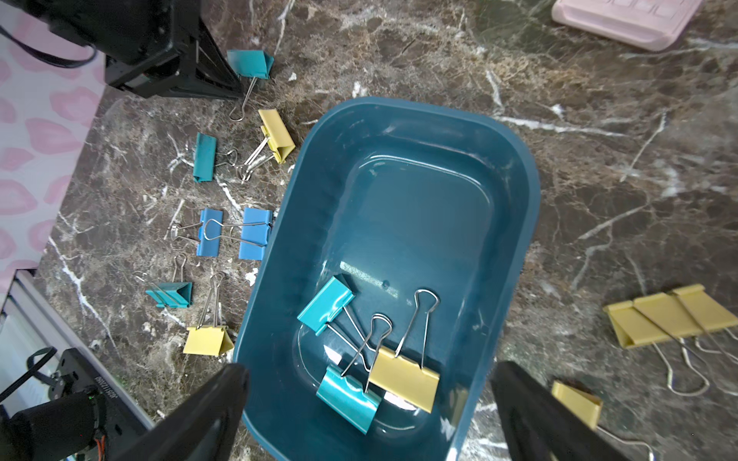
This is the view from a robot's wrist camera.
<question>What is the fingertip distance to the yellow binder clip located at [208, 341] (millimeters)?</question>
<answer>247 millimeters.</answer>
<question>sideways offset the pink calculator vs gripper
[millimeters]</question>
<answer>190 millimeters right.</answer>
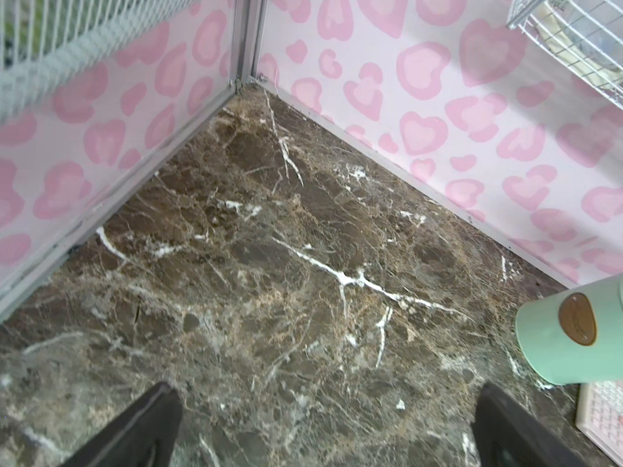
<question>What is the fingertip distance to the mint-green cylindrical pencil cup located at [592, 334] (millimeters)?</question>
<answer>392 millimeters.</answer>
